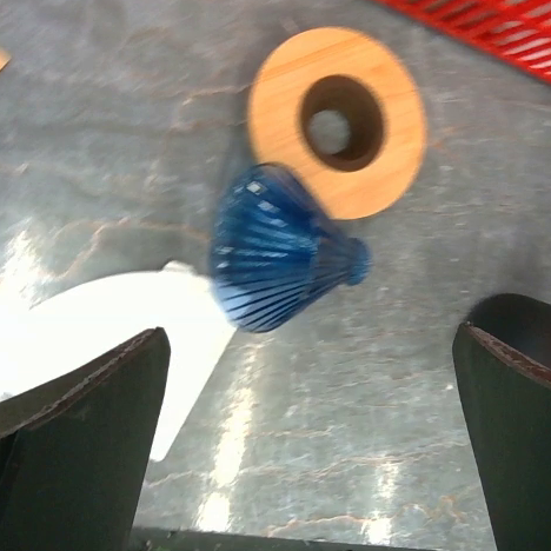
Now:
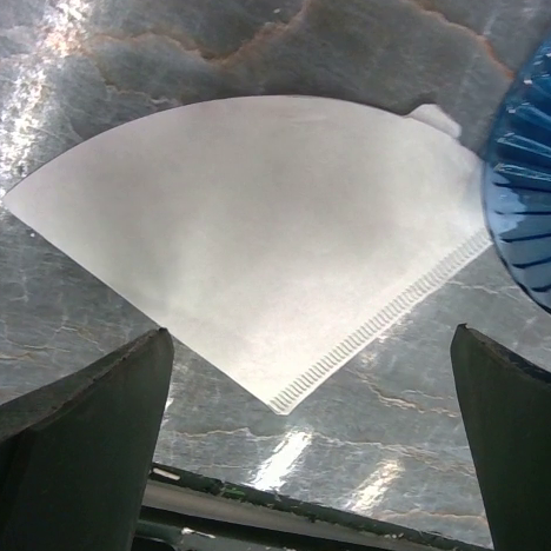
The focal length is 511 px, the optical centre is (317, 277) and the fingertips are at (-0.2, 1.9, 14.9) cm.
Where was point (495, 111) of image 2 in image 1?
[208, 254]
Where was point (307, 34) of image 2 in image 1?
[99, 252]
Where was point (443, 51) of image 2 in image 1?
[168, 238]
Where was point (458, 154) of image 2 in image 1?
[197, 280]
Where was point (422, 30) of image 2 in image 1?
[153, 233]
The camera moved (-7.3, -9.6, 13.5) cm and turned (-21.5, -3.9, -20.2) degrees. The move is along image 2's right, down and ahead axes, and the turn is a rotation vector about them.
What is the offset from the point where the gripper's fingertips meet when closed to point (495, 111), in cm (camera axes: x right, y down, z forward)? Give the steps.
Match in image 1: (208, 254)
Lens distortion: small
Without the rotation = (208, 254) rotated by (21.5, 3.9, 20.2) degrees = (286, 19)
Shift in x = 286 - 495 = -209 px
Pixels from centre = 286 - 317 = -31 px
Depth = (focal length * move right - pixels from centre * move ahead) / shift = (511 * (-7.3) - (-31) * 13.5) / (-209) = (-3730.3 - (-418.5)) / (-209) = -3311.8 / (-209) = 15.8 cm
Right of the camera = (x - centre x) * depth / focal length = (495 - 317) * 15.8 / 511 = 5.5 cm
Down from the camera = (y - centre y) * depth / focal length = (111 - 277) * 15.8 / 511 = -5.1 cm
From the fingertips = (right, down, depth) - fingertips = (5.5, -5.1, 15.8) - (-0.2, 1.9, 14.9) = (5.7, -7.0, 0.9) cm
If I closed now, would that point be between the fingertips? no
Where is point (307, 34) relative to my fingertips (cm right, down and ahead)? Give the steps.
Match in image 1: (99, 252)
Lens distortion: small
Without the rotation = (99, 252) rotated by (21.5, 3.9, 20.2) degrees = (174, -25)
Shift in x = 174 - 307 = -133 px
Pixels from centre = 174 - 317 = -143 px
Depth = (focal length * move right - pixels from centre * move ahead) / shift = (511 * (-7.3) - (-143) * 13.5) / (-133) = (-3730.3 - (-1930.5)) / (-133) = -1799.8 / (-133) = 13.5 cm
Right of the camera = (x - centre x) * depth / focal length = (307 - 317) * 13.5 / 511 = -0.3 cm
Down from the camera = (y - centre y) * depth / focal length = (34 - 277) * 13.5 / 511 = -6.4 cm
From the fingertips = (right, down, depth) - fingertips = (-0.3, -6.4, 13.5) - (-0.2, 1.9, 14.9) = (-0.1, -8.3, -1.4) cm
If I closed now, would that point be between the fingertips? no
